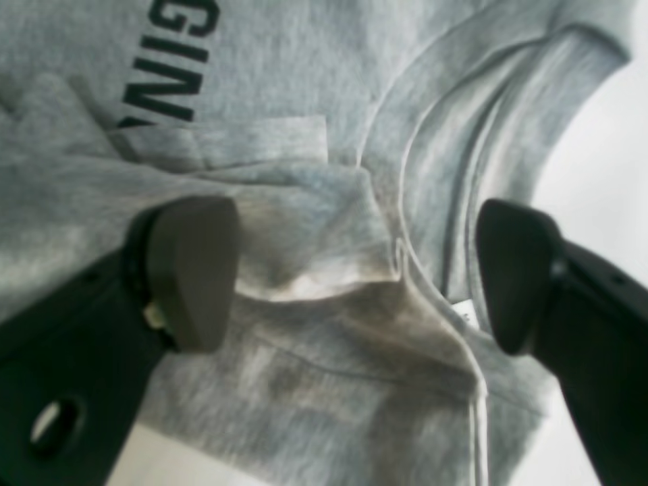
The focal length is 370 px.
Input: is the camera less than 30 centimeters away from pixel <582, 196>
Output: Yep
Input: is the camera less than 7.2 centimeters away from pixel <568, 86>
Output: Nope
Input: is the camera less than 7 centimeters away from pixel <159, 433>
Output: Nope
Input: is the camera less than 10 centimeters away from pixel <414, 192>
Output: Nope
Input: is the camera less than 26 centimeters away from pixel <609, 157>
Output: Yep
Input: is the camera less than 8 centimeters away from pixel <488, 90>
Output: Nope
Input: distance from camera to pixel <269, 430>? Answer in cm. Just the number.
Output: 16.2
